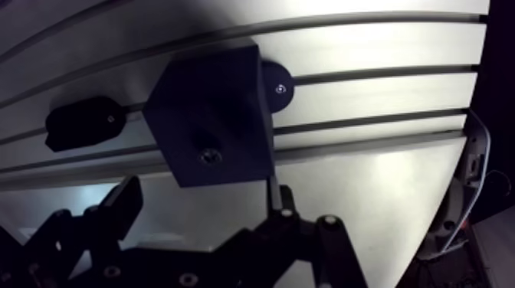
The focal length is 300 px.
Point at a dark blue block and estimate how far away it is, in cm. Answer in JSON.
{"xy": [208, 117], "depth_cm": 17.7}
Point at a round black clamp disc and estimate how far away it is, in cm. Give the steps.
Location: (277, 79)
Opposite edges: (275, 63), (283, 108)
Size in the image = √((283 - 275)² + (108 - 63)²) = 46 px
True size ≈ 3.7 cm
Distance = focal length · true size / size in the image = 300 · 3.7 / 46 = 24.1 cm
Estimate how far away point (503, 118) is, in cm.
128.3
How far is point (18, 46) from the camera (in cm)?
20.9
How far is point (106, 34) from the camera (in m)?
0.205
